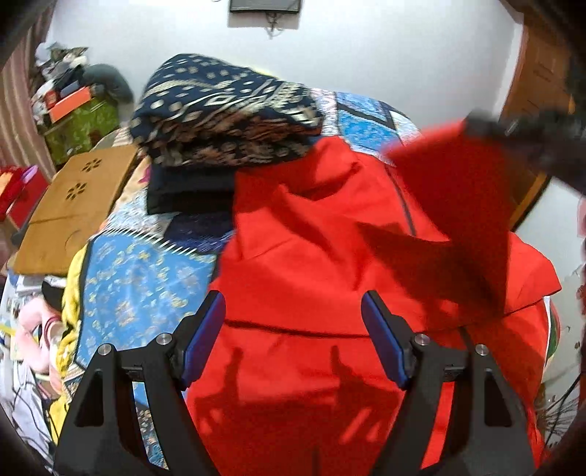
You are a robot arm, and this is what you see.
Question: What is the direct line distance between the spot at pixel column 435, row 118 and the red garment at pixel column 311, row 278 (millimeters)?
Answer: 1902 millimeters

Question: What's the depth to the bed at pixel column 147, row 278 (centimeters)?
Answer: It's 22.3 centimeters away.

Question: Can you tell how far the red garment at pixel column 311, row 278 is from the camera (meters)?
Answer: 0.224 meters, roughly.

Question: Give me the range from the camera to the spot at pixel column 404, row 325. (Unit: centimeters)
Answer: It's roughly 8.1 centimeters from the lens.

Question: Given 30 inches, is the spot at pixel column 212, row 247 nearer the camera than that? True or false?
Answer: true

